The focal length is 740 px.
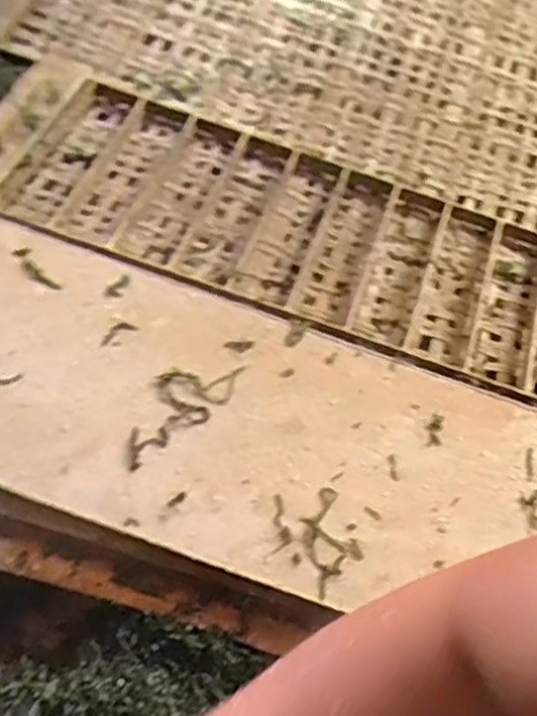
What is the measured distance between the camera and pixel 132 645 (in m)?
0.574

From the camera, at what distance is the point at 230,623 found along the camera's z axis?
0.577 meters

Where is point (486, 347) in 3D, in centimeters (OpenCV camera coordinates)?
(22.0, -1.0, 74.0)

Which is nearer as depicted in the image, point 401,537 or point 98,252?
point 401,537

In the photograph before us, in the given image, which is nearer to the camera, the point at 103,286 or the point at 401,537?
the point at 401,537

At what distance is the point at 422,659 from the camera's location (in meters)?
0.291

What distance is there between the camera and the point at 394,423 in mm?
636

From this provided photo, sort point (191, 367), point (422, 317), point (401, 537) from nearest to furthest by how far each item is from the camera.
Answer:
point (401, 537)
point (191, 367)
point (422, 317)

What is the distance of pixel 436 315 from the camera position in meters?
0.762

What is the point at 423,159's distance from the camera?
86.7 centimetres

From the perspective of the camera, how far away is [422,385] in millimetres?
659

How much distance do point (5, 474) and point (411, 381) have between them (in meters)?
0.350

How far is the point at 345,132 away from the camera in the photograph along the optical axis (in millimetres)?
884

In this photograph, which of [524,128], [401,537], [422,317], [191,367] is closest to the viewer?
[401,537]

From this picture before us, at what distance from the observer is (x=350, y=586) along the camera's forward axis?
0.561 meters

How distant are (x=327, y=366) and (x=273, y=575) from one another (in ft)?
0.642

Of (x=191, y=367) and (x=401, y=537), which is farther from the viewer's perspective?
(x=191, y=367)

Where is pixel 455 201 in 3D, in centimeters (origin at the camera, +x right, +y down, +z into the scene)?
(21.0, -17.3, 83.8)

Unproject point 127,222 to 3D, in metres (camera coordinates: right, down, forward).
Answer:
(-0.138, -0.131, 0.764)

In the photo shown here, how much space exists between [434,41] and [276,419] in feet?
1.897

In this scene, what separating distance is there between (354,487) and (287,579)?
9.7cm

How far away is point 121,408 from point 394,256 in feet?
1.137

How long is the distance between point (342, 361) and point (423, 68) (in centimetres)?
44.6
